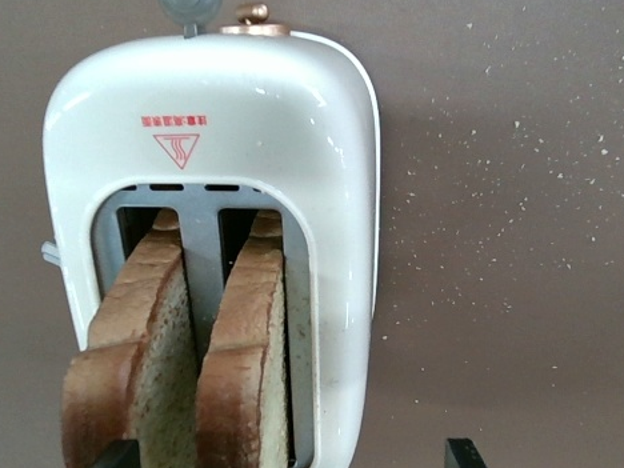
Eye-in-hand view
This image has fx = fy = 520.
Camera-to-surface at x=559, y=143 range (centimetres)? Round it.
33cm.
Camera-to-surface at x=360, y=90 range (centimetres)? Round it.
25cm.
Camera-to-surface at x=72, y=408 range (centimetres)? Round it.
15cm.
